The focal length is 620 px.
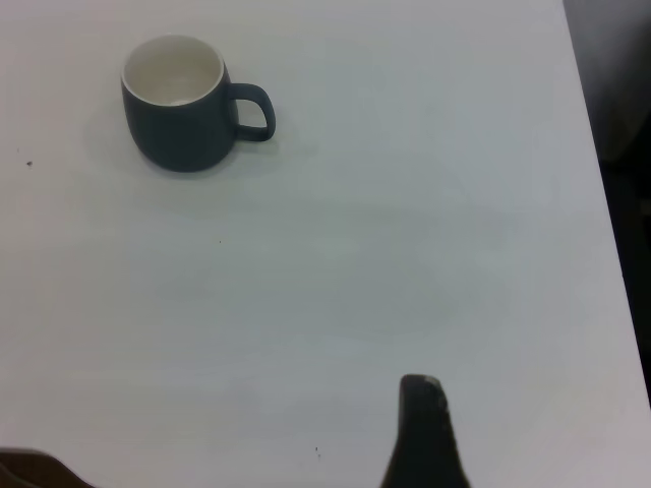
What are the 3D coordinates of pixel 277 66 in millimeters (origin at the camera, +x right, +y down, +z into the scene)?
(-43, -184, 625)

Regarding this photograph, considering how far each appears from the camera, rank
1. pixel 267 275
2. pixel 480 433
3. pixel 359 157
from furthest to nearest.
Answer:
pixel 359 157
pixel 267 275
pixel 480 433

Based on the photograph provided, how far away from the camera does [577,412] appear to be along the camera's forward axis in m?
0.474

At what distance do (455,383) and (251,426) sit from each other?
158 mm

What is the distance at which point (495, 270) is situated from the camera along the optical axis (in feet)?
1.731

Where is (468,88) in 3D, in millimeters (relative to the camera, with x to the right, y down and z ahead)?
(148, -161, 622)

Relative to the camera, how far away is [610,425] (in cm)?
47.0

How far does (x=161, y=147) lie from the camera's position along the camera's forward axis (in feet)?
1.747

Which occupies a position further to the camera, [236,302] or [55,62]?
[55,62]

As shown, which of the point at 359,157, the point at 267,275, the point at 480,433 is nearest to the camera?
the point at 480,433

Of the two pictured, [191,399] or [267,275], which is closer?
[191,399]

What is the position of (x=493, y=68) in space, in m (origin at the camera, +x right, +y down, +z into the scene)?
(0.178, -0.185, 0.637)

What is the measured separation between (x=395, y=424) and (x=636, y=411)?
186 millimetres

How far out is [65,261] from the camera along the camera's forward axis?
0.512 metres

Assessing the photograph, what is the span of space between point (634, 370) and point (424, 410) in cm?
45.4

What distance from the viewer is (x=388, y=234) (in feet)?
1.769

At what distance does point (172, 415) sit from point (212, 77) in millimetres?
274

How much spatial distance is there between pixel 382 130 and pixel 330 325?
207mm

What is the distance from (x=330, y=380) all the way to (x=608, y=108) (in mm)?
844

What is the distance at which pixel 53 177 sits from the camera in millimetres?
550

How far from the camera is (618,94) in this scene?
3.424 ft

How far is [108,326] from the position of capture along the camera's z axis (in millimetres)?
487

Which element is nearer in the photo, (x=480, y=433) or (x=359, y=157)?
(x=480, y=433)
